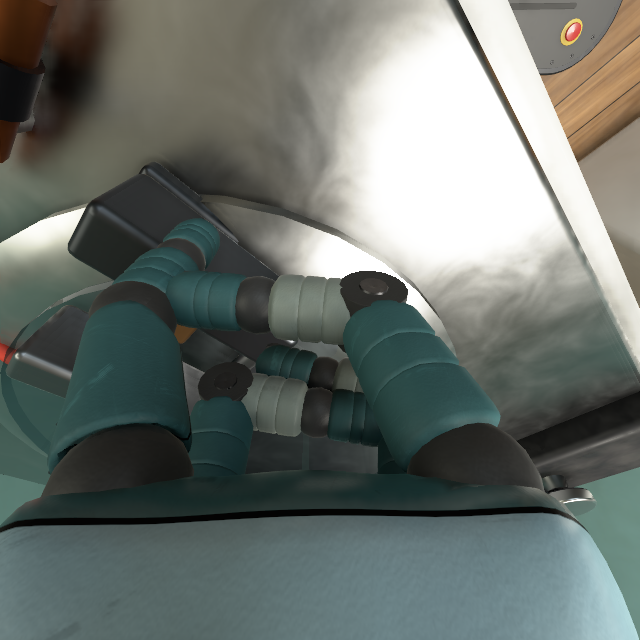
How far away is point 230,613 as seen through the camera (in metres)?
0.025

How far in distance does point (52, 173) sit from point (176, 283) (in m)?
0.215

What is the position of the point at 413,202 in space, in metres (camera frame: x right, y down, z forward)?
(0.070, -0.088, 0.226)

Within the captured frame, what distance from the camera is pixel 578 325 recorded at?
30.8cm

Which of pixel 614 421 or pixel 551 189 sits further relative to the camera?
pixel 614 421

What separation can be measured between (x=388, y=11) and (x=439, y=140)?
7.4 cm

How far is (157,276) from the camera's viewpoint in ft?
0.262

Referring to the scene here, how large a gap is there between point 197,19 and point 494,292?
11.37 inches

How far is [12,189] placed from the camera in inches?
8.41

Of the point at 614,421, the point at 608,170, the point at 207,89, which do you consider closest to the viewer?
the point at 207,89

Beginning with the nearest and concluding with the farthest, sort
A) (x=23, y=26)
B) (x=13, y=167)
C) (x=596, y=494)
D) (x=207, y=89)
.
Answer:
(x=23, y=26)
(x=207, y=89)
(x=13, y=167)
(x=596, y=494)

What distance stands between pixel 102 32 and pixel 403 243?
0.735ft

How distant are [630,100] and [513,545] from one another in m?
1.621

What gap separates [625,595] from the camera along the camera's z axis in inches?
63.18

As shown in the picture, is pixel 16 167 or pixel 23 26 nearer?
pixel 23 26

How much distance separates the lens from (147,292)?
7.4 cm

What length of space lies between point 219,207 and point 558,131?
25.8 centimetres

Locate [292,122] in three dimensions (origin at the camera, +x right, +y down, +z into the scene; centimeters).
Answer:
(-1.7, -12.6, 19.3)

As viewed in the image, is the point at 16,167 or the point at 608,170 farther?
the point at 608,170

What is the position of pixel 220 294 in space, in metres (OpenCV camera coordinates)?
(-0.025, -0.007, 0.077)

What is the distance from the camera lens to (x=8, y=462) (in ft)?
1.481

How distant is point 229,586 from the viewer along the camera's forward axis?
27 millimetres

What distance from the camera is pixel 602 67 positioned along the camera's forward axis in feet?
3.171
